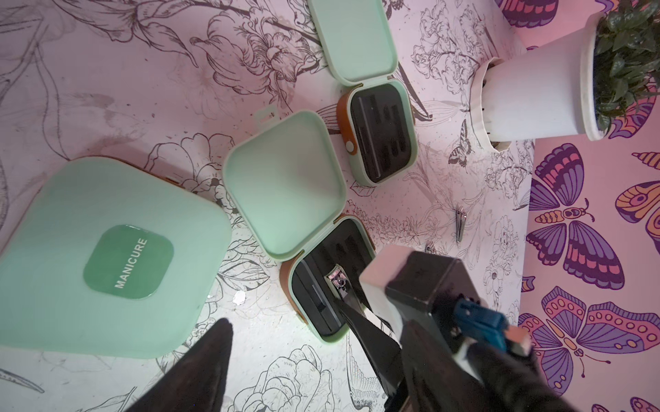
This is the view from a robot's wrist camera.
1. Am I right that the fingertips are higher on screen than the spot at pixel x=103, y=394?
yes
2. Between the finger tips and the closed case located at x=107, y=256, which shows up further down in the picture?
the finger tips
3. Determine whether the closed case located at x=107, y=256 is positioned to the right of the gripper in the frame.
no
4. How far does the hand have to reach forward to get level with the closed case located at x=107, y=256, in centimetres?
4.8 cm
